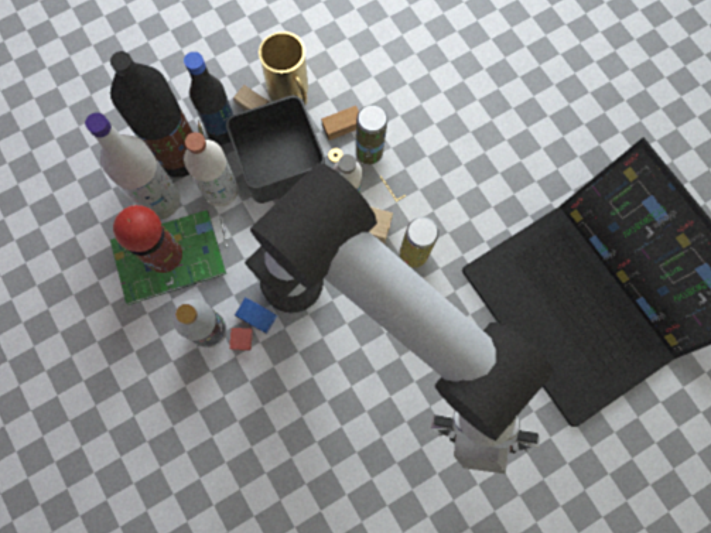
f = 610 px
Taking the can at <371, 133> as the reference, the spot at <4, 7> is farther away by 20 cm.
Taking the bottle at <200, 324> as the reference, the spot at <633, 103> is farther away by 26 cm.
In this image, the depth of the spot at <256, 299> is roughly 109 cm.
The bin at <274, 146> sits 116 cm from the camera.
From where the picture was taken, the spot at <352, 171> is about 102 cm away.
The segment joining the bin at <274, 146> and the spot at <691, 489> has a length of 94 cm.
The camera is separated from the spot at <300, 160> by 115 cm.
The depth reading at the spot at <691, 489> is 102 cm.
